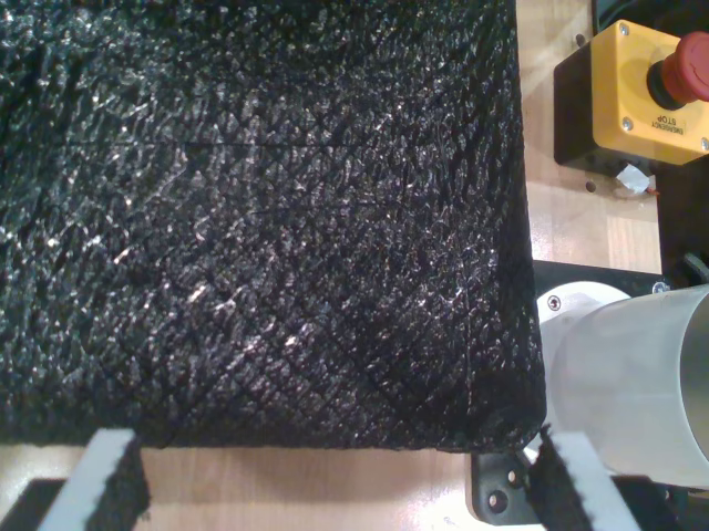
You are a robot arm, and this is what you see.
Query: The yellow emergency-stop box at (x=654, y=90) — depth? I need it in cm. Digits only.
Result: 37.3
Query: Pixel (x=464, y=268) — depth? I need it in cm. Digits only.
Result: 27.2
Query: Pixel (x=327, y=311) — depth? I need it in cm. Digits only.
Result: 24.7
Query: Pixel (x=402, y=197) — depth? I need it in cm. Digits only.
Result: 27.1
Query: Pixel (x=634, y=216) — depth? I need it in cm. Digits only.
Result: 43.4
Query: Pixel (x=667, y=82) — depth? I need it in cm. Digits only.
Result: 36.5
